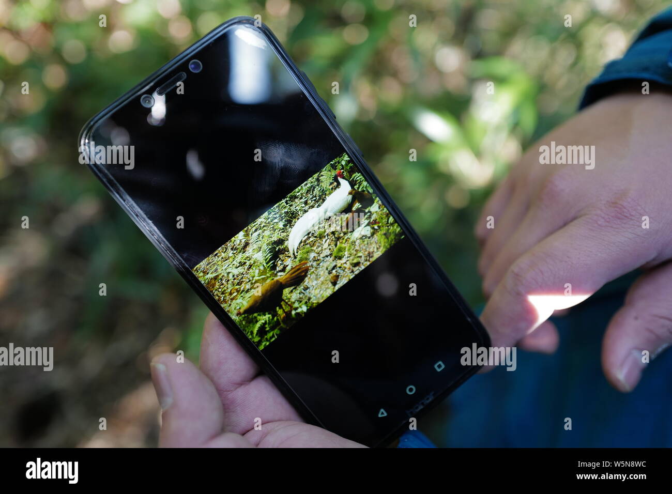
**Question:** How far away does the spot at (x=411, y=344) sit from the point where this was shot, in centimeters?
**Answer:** 20.9 centimeters

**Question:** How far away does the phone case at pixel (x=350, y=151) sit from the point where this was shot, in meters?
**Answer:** 0.200 meters

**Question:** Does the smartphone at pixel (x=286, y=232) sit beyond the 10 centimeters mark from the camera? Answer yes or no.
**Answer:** Yes

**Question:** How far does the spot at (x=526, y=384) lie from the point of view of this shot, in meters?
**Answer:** 0.240 meters

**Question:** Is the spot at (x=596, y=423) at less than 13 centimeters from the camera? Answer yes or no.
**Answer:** No

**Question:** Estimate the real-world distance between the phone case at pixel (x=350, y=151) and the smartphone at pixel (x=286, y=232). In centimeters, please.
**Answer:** 3.6 centimeters

